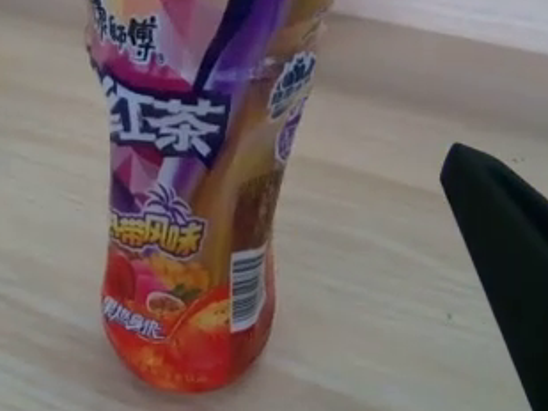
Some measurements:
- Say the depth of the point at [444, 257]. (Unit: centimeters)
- 29.1 centimeters
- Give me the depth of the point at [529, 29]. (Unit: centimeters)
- 41.8 centimeters
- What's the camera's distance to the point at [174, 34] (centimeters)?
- 13.0 centimeters
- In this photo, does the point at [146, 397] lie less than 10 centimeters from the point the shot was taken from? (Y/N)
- N
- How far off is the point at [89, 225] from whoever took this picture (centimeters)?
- 27.6 centimeters
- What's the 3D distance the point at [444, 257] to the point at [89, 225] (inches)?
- 6.7 inches
